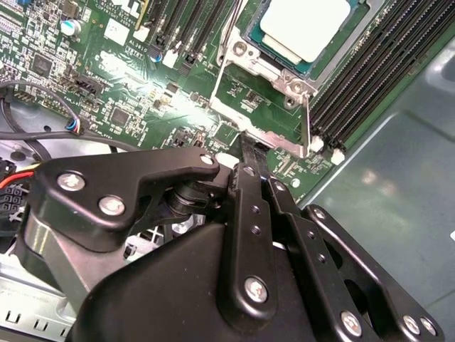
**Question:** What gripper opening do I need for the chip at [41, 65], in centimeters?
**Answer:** 1.2 centimeters

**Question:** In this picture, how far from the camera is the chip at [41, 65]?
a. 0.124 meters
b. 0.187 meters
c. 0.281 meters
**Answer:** b. 0.187 meters

